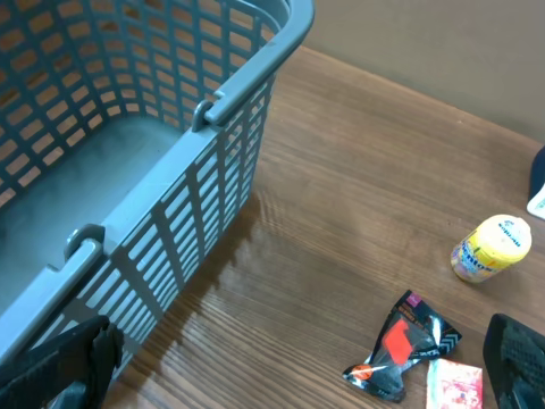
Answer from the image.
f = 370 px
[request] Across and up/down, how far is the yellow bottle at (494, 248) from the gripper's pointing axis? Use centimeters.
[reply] 22.2 cm right and 15.8 cm down.
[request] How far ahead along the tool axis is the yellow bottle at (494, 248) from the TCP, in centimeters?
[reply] 28.7 cm.
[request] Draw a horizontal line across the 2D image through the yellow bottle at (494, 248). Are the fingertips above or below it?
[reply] Below.
